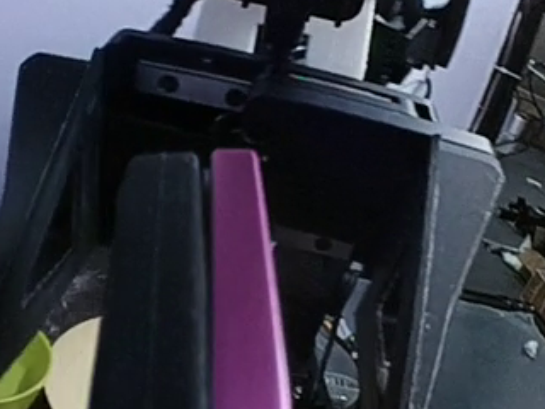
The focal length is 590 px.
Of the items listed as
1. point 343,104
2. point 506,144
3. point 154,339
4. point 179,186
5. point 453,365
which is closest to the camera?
point 154,339

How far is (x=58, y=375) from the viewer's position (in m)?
0.455

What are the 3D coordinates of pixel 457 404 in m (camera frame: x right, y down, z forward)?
(0.224, 0.233, 0.647)

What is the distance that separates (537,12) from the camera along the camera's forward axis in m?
0.720

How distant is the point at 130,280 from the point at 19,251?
0.065 m

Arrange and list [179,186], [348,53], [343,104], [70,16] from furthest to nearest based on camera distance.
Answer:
[70,16] → [348,53] → [343,104] → [179,186]

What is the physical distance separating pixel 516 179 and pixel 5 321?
17.861 ft

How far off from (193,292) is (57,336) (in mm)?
524

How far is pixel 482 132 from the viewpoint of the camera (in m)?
0.787

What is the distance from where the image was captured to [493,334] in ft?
2.757

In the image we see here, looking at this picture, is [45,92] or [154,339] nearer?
[154,339]

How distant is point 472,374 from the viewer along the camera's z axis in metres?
0.722

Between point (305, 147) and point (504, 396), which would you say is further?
point (504, 396)

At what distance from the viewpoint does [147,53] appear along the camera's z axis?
166 mm

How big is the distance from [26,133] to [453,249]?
0.344 ft

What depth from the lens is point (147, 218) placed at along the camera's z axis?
7.1 centimetres

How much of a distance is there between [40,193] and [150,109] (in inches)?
2.31

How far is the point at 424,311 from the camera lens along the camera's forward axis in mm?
121

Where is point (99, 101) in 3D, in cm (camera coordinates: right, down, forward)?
(-4.5, -2.8, 14.9)

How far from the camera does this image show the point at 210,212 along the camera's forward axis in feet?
0.247

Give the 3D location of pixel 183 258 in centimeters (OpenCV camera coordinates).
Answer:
(-1.0, 0.6, 6.4)

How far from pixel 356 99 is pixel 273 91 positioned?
2.5cm

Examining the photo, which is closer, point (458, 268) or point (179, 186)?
point (179, 186)
